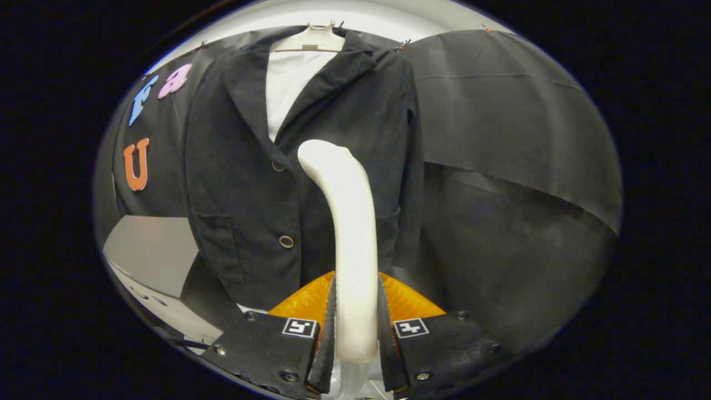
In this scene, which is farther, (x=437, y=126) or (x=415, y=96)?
(x=437, y=126)

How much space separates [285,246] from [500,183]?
520mm

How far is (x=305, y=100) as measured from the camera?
19.1cm

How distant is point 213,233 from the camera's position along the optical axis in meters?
0.206

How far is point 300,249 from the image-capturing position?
0.258 metres

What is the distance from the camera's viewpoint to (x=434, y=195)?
591 millimetres

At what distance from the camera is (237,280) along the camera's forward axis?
0.239 m

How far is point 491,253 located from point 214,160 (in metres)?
0.681

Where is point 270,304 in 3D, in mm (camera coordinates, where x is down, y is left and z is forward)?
(230, 177, 264)

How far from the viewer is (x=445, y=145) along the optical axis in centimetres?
50.0

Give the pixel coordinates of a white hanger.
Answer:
[309,39]

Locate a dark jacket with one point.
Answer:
(250, 183)

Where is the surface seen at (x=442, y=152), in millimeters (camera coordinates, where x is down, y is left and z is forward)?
(-189, -267, 514)

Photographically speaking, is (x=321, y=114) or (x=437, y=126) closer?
(x=321, y=114)

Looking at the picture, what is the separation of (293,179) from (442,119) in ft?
1.755

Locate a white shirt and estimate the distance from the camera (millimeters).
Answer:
(285, 83), 185 millimeters

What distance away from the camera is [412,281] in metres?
0.761

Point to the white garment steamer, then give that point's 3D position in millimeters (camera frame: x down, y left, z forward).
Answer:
(347, 221), at (15, 9, 124)

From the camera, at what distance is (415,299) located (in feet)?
0.305

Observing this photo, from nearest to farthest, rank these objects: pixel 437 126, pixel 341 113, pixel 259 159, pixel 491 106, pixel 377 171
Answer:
pixel 259 159, pixel 341 113, pixel 377 171, pixel 491 106, pixel 437 126

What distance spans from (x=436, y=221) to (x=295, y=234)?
506 millimetres
